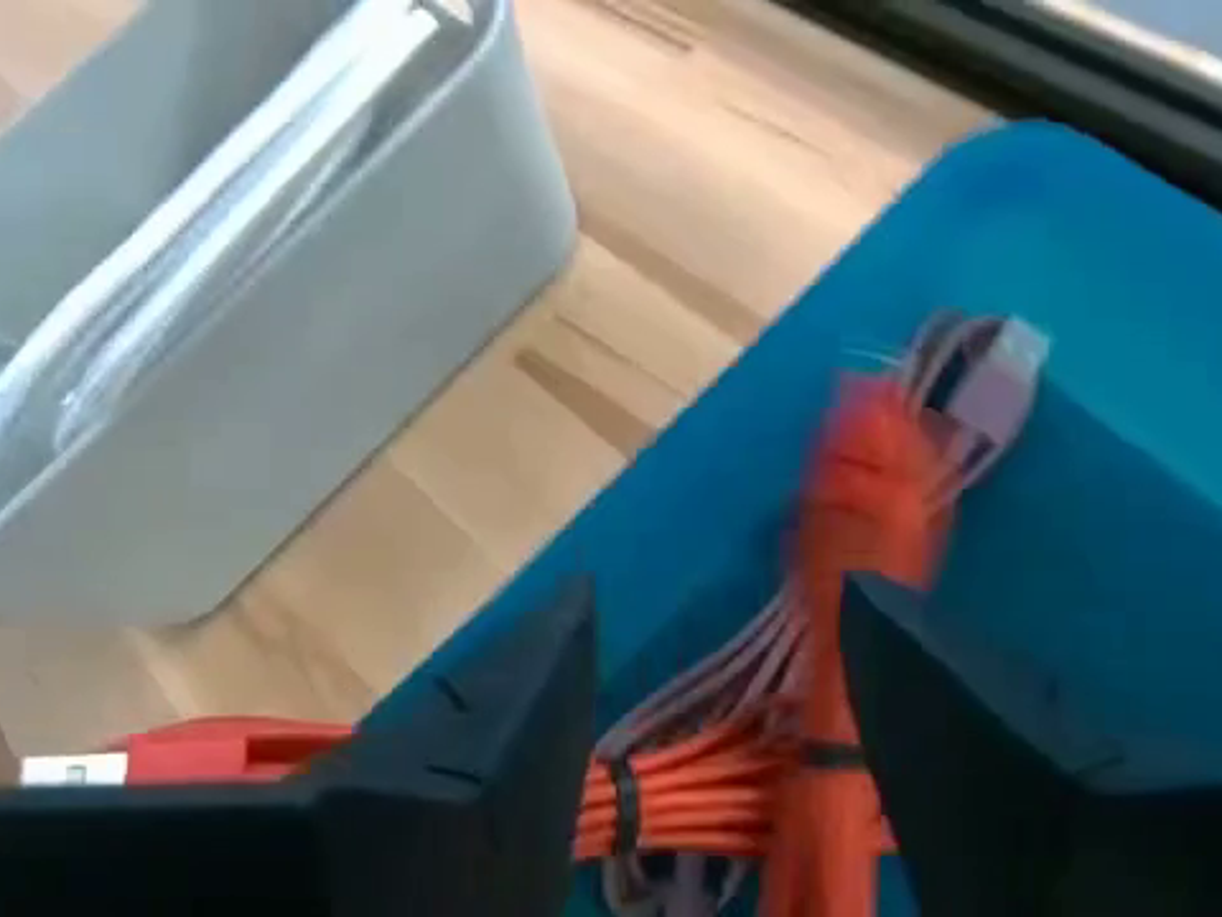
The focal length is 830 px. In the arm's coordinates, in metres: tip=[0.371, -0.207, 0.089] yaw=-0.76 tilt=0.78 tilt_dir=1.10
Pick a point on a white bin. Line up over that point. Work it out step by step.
White bin: at (113, 533)
Spot straight below the gripper: (790, 666)
Offset right in the picture ≈ -0.145 m
Offset up in the picture ≈ 0.029 m
Picture right, in the arm's axes = (cos(yaw), sin(yaw)) = (cos(-0.76), sin(-0.76)) = (0.725, -0.689)
Picture up, in the arm's axes = (-sin(yaw), cos(yaw)) = (0.689, 0.725)
Move = offset right × picture right + offset up × picture up = -0.145 × (0.725, -0.689) + 0.029 × (0.689, 0.725) = (-0.085, 0.121) m
Goal = tip + move = (0.371, -0.207) + (-0.085, 0.121) = (0.286, -0.086) m
Distance to move = √((-0.085)² + 0.121²) = 0.148 m
Already lined up (within 0.02 m)? 0.148 ≥ 0.02, so no
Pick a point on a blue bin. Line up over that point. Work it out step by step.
Blue bin: at (1200, 556)
Spot straight below the gripper: (790, 666)
Offset right in the picture ≈ 0.087 m
Offset up in the picture ≈ 0.023 m
Picture right, in the arm's axes = (cos(yaw), sin(yaw)) = (cos(-0.76), sin(-0.76)) = (0.725, -0.689)
Picture up, in the arm's axes = (-sin(yaw), cos(yaw)) = (0.689, 0.725)
Move = offset right × picture right + offset up × picture up = 0.087 × (0.725, -0.689) + 0.023 × (0.689, 0.725) = (0.079, -0.043) m
Goal = tip + move = (0.371, -0.207) + (0.079, -0.043) = (0.450, -0.250) m
Distance to move = √(0.079² + (-0.043)²) = 0.090 m
Already lined up (within 0.02 m)? 0.090 ≥ 0.02, so no
